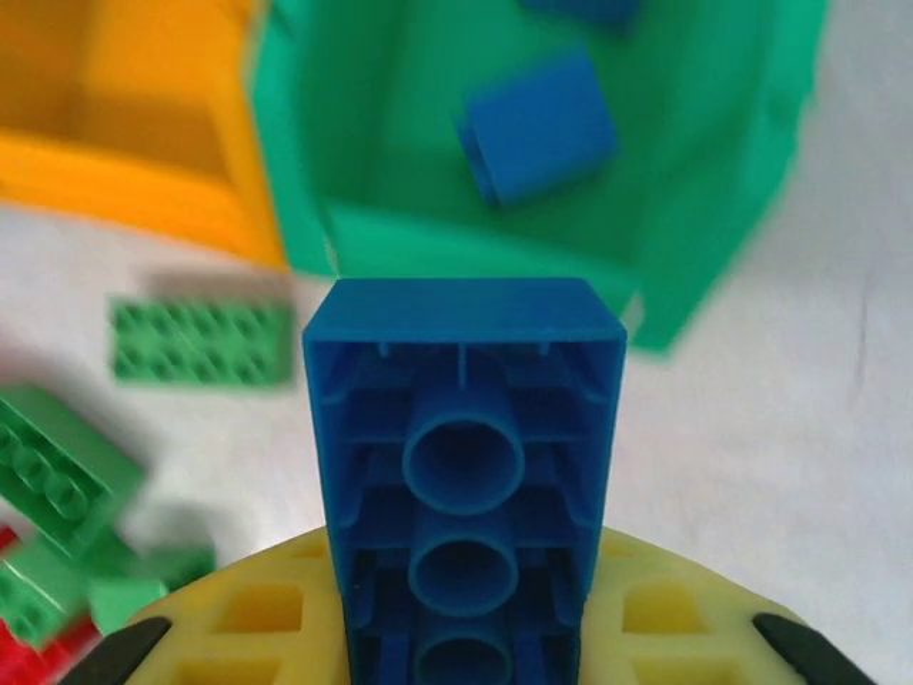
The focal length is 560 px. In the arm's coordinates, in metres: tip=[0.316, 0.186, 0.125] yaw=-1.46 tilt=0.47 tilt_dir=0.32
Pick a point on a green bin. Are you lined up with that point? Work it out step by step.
Green bin: at (371, 171)
Where the gripper would land: (458, 556)
Gap right in the picture ≈ -0.040 m
Gap up in the picture ≈ 0.096 m
Picture right, in the arm's axes = (cos(yaw), sin(yaw)) = (cos(-1.46), sin(-1.46)) = (0.111, -0.994)
Picture up, in the arm's axes = (-sin(yaw), cos(yaw)) = (0.994, 0.111)
Move = gap right × picture right + gap up × picture up = -0.040 × (0.111, -0.994) + 0.096 × (0.994, 0.111) = (0.091, 0.050) m
Target = tip + move = (0.316, 0.186) + (0.091, 0.050) = (0.407, 0.236) m
Distance to move = √(0.091² + 0.050²) = 0.104 m
Lined up (within 0.02 m)? 0.104 ≥ 0.02, so no
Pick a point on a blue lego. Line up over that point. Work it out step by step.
Blue lego: at (464, 457)
Where the gripper would land: (458, 556)
Gap right in the picture ≈ 0.003 m
Gap up in the picture ≈ 0.021 m
Picture right, in the arm's axes = (cos(yaw), sin(yaw)) = (cos(-1.46), sin(-1.46)) = (0.111, -0.994)
Picture up, in the arm's axes = (-sin(yaw), cos(yaw)) = (0.994, 0.111)
Move = gap right × picture right + gap up × picture up = 0.003 × (0.111, -0.994) + 0.021 × (0.994, 0.111) = (0.021, -0.001) m
Target = tip + move = (0.316, 0.186) + (0.021, -0.001) = (0.337, 0.185) m
Distance to move = √(0.021² + (-0.001)²) = 0.021 m
Lined up already (within 0.02 m)? 0.021 ≥ 0.02, so no
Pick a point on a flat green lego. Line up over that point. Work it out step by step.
Flat green lego: at (200, 343)
Where the gripper would land: (458, 556)
Gap right in the picture ≈ -0.101 m
Gap up in the picture ≈ 0.036 m
Picture right, in the arm's axes = (cos(yaw), sin(yaw)) = (cos(-1.46), sin(-1.46)) = (0.111, -0.994)
Picture up, in the arm's axes = (-sin(yaw), cos(yaw)) = (0.994, 0.111)
Move = gap right × picture right + gap up × picture up = -0.101 × (0.111, -0.994) + 0.036 × (0.994, 0.111) = (0.025, 0.104) m
Target = tip + move = (0.316, 0.186) + (0.025, 0.104) = (0.341, 0.290) m
Distance to move = √(0.025² + 0.104²) = 0.107 m
Lined up already (within 0.02 m)? 0.107 ≥ 0.02, so no
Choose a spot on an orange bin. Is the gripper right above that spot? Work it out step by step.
Orange bin: at (129, 129)
Where the gripper would land: (458, 556)
Gap right in the picture ≈ -0.136 m
Gap up in the picture ≈ 0.119 m
Picture right, in the arm's axes = (cos(yaw), sin(yaw)) = (cos(-1.46), sin(-1.46)) = (0.111, -0.994)
Picture up, in the arm's axes = (-sin(yaw), cos(yaw)) = (0.994, 0.111)
Move = gap right × picture right + gap up × picture up = -0.136 × (0.111, -0.994) + 0.119 × (0.994, 0.111) = (0.103, 0.148) m
Target = tip + move = (0.316, 0.186) + (0.103, 0.148) = (0.419, 0.334) m
Distance to move = √(0.103² + 0.148²) = 0.180 m
Lined up (within 0.02 m)? 0.180 ≥ 0.02, so no
